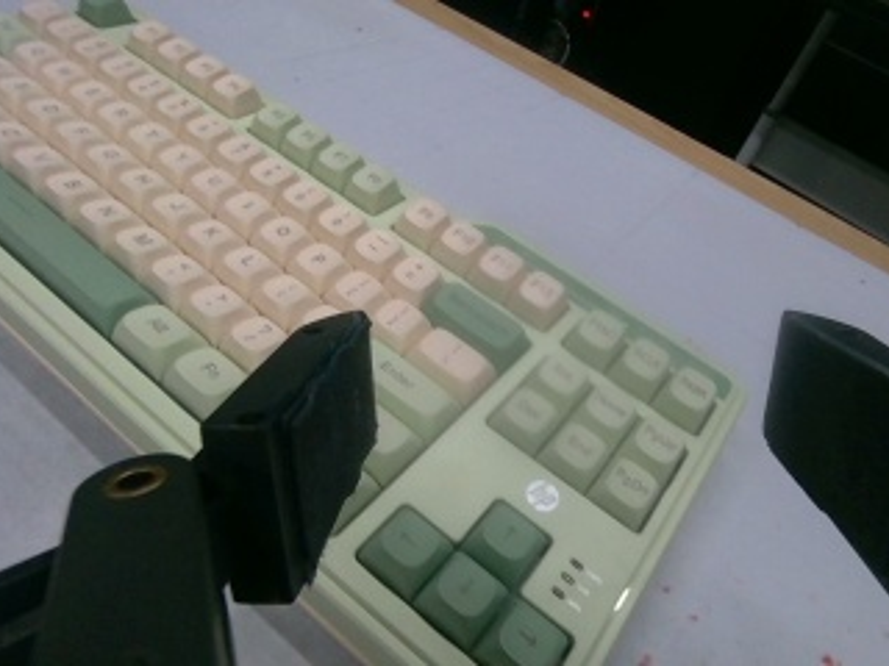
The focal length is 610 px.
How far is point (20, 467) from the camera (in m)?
0.168
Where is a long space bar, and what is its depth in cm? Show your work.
Location: (93, 284)
Edge pixels: (11, 252), (49, 208)
Apparent size = √((49 - 11)² + (252 - 208)²) = 58 px
True size ≈ 1.8 cm
Distance = focal length · true size / apparent size = 610 · 1.8 / 58 = 18.9 cm
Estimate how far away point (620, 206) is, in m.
0.364
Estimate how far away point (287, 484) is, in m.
0.070
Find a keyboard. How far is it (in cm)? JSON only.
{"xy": [170, 223], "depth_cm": 21.0}
